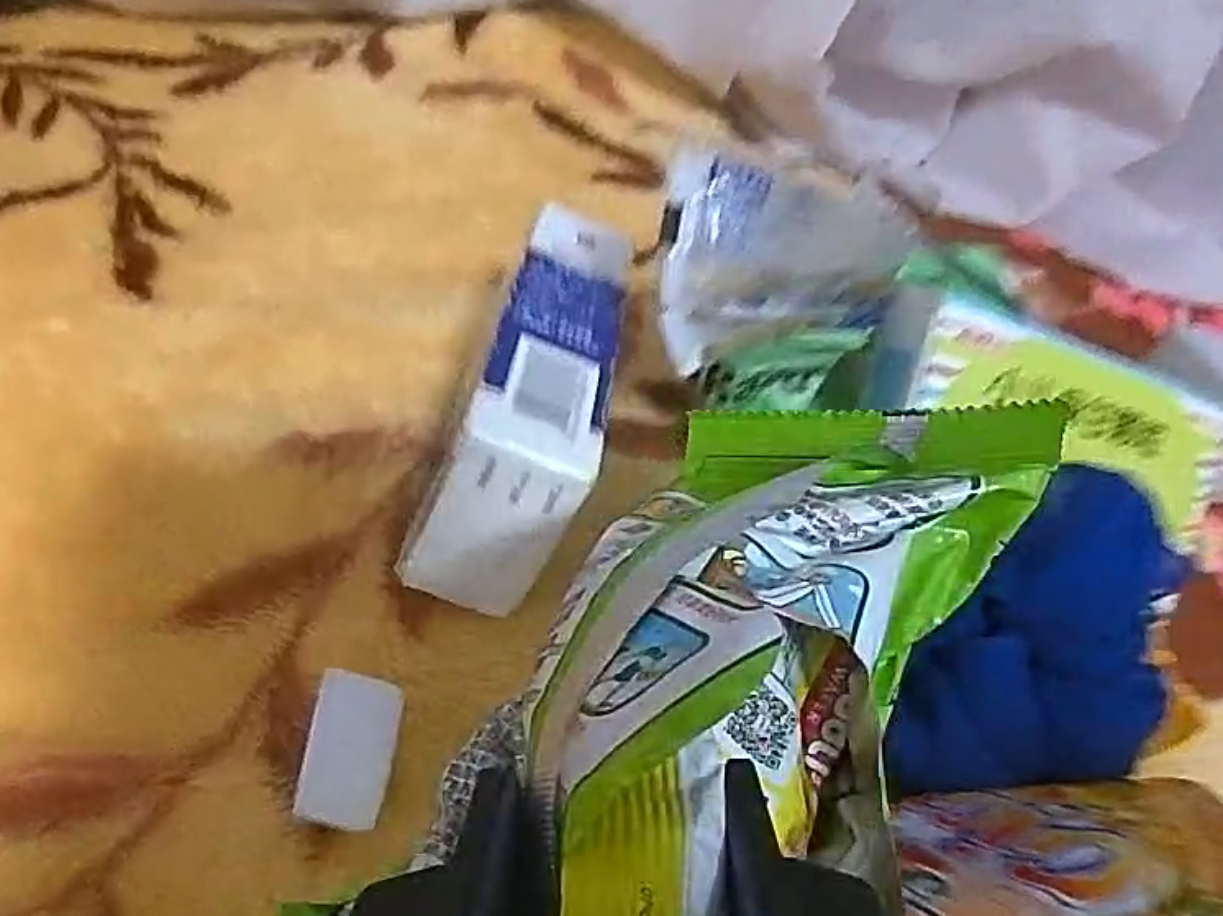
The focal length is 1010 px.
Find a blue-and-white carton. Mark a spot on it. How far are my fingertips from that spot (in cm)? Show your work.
Where the fingertips would meet: pixel (617, 822), depth ≈ 13.1 cm
Blue-and-white carton: pixel (525, 428), depth ≈ 21.0 cm
Forward = object depth − fingertip depth = 21.0 − 13.1 = 7.9 cm
Right of the fingertips ≈ -1.9 cm
Down from the fingertips ≈ -6.2 cm
Straight-line distance = √(forward² + right² + down²) = √(7.9² + (-1.9)² + (-6.2)²) = 10.2 cm
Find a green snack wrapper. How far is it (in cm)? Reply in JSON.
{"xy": [779, 543], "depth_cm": 13.5}
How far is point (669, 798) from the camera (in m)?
0.10
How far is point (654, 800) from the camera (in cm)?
10.4
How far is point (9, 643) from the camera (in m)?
0.20
